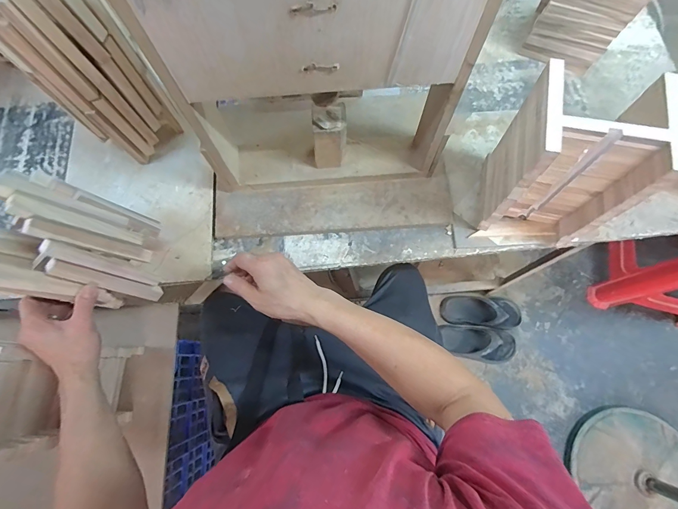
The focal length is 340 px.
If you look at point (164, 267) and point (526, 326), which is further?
point (526, 326)

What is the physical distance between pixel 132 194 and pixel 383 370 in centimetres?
58.8

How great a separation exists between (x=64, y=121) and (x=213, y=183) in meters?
0.379

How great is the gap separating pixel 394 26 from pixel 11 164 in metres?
0.800

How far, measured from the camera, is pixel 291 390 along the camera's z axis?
1.830 ft

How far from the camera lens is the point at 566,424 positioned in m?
1.107

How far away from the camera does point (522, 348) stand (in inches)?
46.59

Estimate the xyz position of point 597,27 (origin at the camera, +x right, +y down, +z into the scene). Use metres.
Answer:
(0.502, -0.440, 0.659)

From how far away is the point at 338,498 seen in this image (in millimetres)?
225

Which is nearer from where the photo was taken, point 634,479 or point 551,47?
point 551,47

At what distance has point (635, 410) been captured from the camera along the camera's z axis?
1.100m

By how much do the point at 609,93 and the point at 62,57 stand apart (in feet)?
3.282

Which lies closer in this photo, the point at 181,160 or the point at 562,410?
the point at 181,160

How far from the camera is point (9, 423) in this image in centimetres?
52.5

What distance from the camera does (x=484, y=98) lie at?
739 millimetres

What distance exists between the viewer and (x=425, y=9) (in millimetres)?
346

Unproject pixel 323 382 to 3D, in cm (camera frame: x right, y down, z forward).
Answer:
(-2.8, 23.0, 61.0)

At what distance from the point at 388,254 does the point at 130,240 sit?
425 millimetres

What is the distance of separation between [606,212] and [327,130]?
440 mm

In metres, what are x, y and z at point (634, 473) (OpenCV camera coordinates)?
(0.866, 0.641, 0.993)

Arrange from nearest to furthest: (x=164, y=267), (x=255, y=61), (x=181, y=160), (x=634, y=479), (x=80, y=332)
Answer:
(x=255, y=61), (x=80, y=332), (x=164, y=267), (x=181, y=160), (x=634, y=479)

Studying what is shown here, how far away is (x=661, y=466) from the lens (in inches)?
39.33

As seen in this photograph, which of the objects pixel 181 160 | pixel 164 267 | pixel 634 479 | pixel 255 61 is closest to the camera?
pixel 255 61
